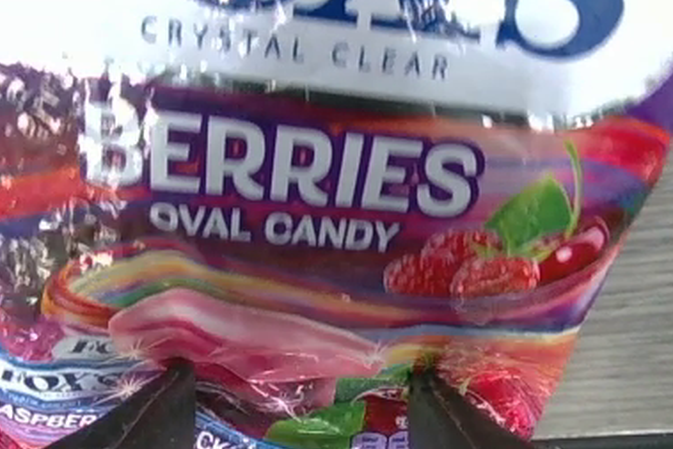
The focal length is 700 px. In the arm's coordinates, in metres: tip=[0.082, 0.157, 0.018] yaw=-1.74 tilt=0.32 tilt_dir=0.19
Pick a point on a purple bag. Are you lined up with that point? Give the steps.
Purple bag: pixel (308, 236)
Where the gripper would land: (296, 390)
Error right in the image ~ 0.005 m
Error up in the image ~ 0.048 m
Image right, in the arm's axes = (cos(yaw), sin(yaw)) = (cos(-1.74), sin(-1.74)) = (-0.168, -0.986)
Image up, in the arm's axes = (-sin(yaw), cos(yaw)) = (0.986, -0.168)
Move = error right * image right + error up * image up = 0.005 * (-0.168, -0.986) + 0.048 * (0.986, -0.168) = (0.046, -0.013) m
Target = tip + move = (0.082, 0.157) + (0.046, -0.013) = (0.128, 0.144) m
Distance to move = sqrt(0.046**2 + (-0.013)**2) = 0.048 m
Lined up (within 0.02 m)? 0.048 >= 0.02, so no
